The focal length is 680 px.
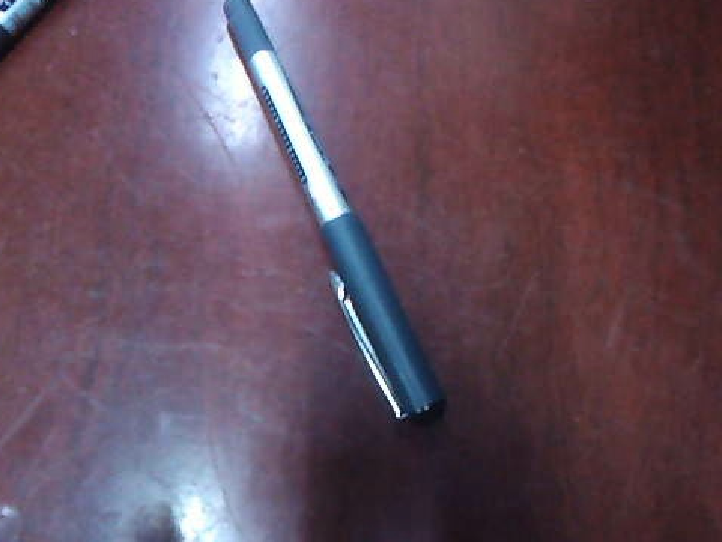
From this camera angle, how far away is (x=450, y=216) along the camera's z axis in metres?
0.20

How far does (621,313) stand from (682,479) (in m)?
0.04

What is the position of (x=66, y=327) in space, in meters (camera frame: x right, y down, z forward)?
(-0.080, 0.015, 0.182)

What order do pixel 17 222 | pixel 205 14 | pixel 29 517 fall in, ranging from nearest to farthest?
pixel 29 517
pixel 17 222
pixel 205 14

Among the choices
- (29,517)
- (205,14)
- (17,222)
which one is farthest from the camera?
(205,14)

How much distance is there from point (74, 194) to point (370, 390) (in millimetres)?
101

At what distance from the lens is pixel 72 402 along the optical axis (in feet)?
0.57

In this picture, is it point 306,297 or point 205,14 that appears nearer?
point 306,297

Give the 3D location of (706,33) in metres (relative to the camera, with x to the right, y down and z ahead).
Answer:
(0.107, -0.073, 0.223)

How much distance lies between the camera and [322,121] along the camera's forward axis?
0.21m

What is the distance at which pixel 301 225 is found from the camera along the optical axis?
0.20 m

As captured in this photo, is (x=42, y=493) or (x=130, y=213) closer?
(x=42, y=493)

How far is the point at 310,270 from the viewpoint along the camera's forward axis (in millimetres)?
191

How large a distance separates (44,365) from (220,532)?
6.5 centimetres

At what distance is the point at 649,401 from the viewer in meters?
0.18

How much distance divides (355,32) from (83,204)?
9.8 centimetres

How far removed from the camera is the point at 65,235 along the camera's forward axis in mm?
190

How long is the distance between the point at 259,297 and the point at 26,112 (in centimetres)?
9.1

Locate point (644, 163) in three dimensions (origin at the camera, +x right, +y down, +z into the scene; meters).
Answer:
(0.083, -0.031, 0.207)

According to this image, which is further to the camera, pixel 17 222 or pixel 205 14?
pixel 205 14

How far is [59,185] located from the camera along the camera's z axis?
19.5 cm

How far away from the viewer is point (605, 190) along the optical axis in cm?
20.4

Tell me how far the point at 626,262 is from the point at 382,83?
0.290 feet
